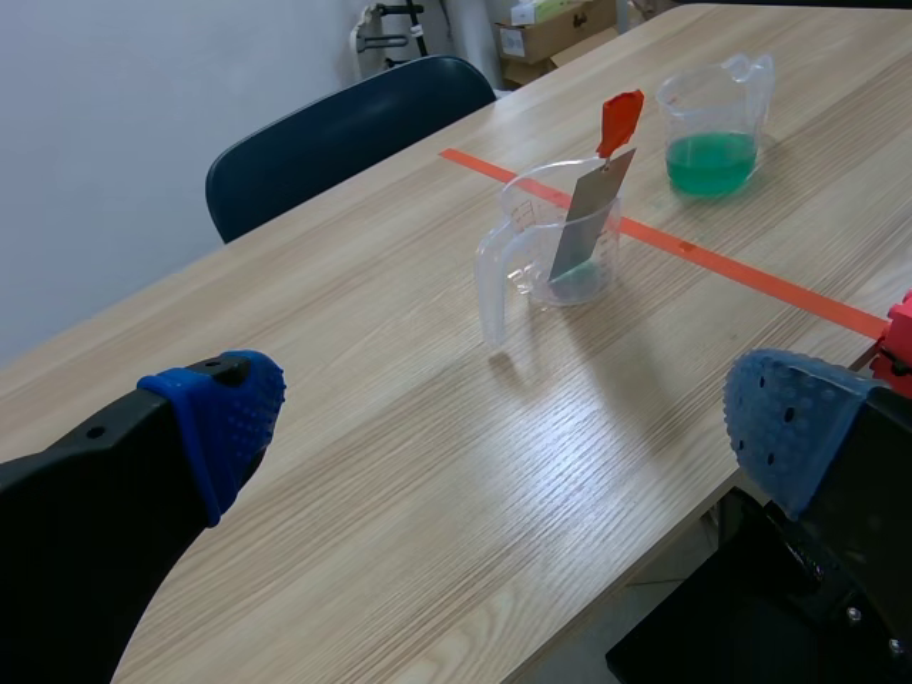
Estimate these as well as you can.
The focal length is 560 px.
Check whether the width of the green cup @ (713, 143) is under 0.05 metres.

No

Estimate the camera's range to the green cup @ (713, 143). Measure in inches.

Approximately 18.5 inches.

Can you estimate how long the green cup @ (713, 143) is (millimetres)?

About 120 millimetres, I think.

